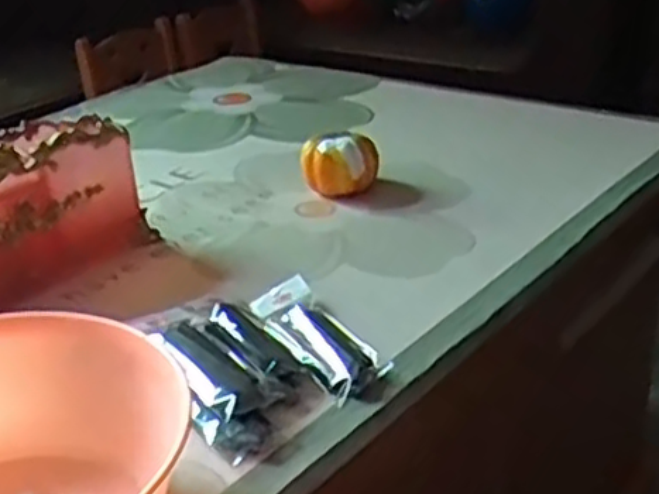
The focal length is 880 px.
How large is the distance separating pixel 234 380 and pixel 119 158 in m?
0.305

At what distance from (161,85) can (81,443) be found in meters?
0.880

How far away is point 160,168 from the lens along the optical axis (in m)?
1.012

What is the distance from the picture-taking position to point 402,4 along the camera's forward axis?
2099mm

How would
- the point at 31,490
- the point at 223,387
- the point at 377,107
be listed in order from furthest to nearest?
the point at 377,107, the point at 223,387, the point at 31,490

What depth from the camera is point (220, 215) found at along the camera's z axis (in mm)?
919

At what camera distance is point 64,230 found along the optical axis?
79.3 centimetres

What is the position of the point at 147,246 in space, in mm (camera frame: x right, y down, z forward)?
(-179, -1, 865)

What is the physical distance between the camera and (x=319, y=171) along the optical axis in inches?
35.80

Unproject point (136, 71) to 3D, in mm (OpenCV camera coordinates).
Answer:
(-428, -389, 1961)

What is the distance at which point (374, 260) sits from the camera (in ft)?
2.620

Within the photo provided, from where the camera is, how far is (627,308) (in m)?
1.123

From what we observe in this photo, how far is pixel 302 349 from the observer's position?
0.676m

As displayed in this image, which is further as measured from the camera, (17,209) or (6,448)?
(17,209)

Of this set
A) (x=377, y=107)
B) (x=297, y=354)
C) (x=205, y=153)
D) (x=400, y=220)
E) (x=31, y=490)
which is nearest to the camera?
(x=31, y=490)

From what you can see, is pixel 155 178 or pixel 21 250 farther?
pixel 155 178

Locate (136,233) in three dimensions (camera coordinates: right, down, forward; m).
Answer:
(-0.189, -0.013, 0.860)

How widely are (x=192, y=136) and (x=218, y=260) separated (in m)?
0.377

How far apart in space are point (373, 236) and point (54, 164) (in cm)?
29.4

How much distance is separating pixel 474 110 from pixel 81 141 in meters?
0.544

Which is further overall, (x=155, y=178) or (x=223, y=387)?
(x=155, y=178)

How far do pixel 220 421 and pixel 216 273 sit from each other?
24.9cm

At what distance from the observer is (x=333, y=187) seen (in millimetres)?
911
